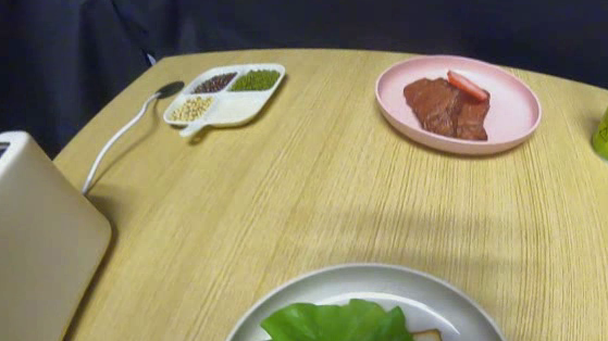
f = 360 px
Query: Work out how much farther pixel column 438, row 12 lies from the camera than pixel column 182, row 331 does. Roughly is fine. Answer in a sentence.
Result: The depth gap between pixel column 182, row 331 and the farther pixel column 438, row 12 is 29 cm.
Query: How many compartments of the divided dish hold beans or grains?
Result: Three compartments
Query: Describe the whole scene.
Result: A light wooden table holds a pink plate with brown meat-like pieces and a red slice, and a white divided dish of beans or grains. A pale plate with a green leaf and something bread-like sits at the bottom edge, and a cream-coloured appliance or box is at the left. A dark spoon with a white handle rests near the divided dish, and dark fabric hangs behind the table.
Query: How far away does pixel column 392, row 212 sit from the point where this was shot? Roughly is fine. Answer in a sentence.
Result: Judging by eye, pixel column 392, row 212 is 31 cm from the camera.
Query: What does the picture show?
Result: It shows a wooden table set with plates of food, a divided dish of beans or grains and a cream-coloured object at the left.
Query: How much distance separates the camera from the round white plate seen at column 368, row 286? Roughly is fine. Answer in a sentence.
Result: From where the picture was taken, the round white plate seen at column 368, row 286 is about 25 cm away.
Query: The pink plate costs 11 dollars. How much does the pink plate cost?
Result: 11 dollars
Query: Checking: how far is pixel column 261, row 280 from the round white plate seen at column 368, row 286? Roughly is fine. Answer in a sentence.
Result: The 3D distance between pixel column 261, row 280 and the round white plate seen at column 368, row 286 comes to 9 cm.
